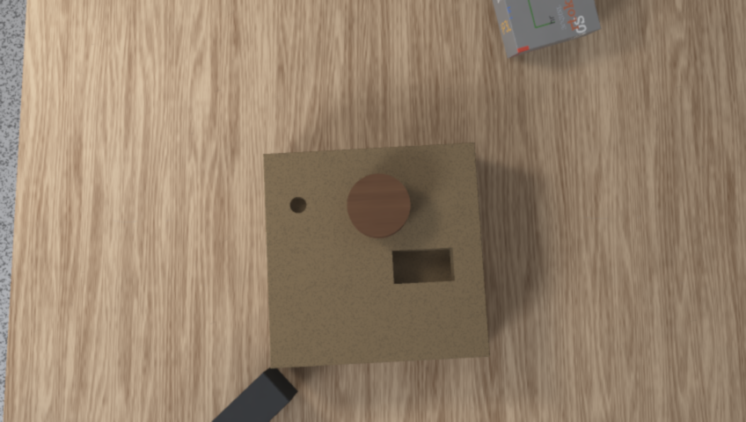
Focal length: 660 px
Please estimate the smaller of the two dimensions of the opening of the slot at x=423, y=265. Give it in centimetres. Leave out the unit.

2.5

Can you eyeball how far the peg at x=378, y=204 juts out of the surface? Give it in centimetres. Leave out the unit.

2.0

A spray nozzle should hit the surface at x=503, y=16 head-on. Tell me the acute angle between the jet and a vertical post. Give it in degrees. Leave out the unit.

89

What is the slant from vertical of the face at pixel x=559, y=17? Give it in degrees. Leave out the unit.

77

